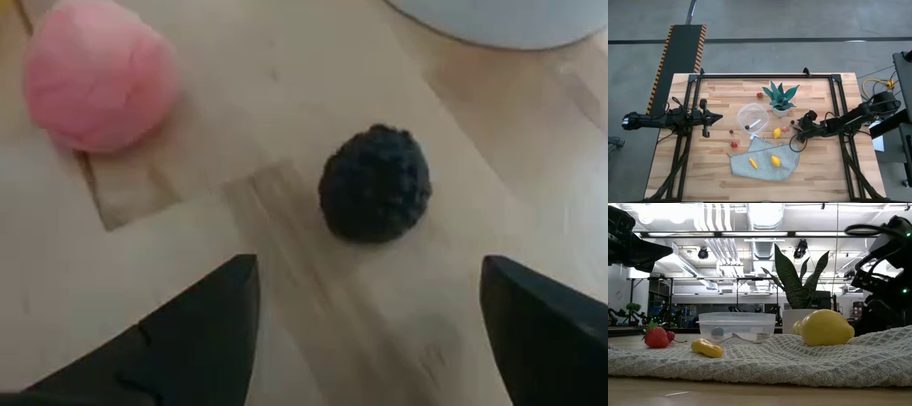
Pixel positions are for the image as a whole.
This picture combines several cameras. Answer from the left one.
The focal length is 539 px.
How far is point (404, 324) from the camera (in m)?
0.113
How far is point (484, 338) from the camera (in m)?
0.113
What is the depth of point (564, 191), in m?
0.134
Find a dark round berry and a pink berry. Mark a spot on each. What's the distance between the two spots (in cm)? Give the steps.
Dark round berry: at (374, 183), depth ≈ 10.8 cm
Pink berry: at (100, 73), depth ≈ 10.5 cm
Offset across the image ≈ 5.8 cm
Depth offset = 10.8 − 10.5 = 0.3 cm
Distance = √(offset across the image² + depth offset²) = √(5.8² + 0.3²) = 5.8 cm
